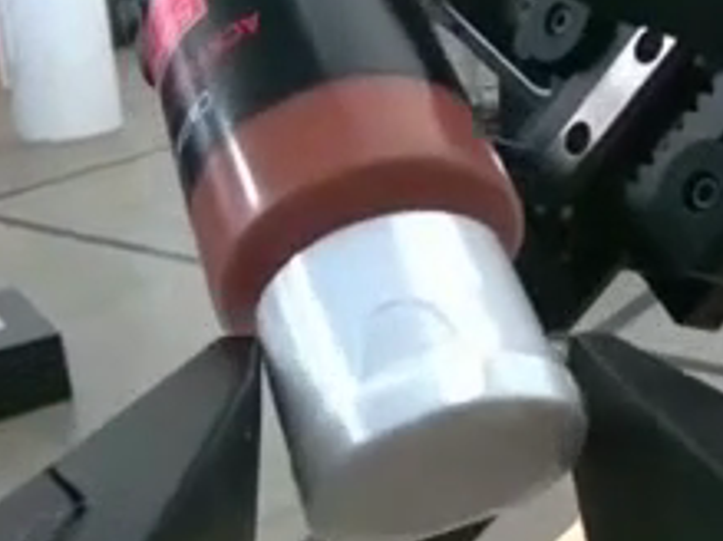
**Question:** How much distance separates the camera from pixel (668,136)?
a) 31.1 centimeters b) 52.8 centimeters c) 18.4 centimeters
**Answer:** c

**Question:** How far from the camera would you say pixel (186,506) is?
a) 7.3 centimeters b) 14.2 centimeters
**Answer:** a

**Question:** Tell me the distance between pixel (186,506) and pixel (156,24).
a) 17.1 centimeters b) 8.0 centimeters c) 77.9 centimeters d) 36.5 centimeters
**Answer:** b

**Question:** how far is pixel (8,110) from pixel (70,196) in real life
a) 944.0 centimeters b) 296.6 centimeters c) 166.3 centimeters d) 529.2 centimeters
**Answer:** c

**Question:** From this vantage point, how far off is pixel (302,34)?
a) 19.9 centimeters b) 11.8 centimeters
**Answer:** b

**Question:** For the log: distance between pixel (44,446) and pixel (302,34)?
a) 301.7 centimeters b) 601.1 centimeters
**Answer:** a

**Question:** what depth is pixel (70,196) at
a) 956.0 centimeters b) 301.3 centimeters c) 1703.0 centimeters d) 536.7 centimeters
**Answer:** d

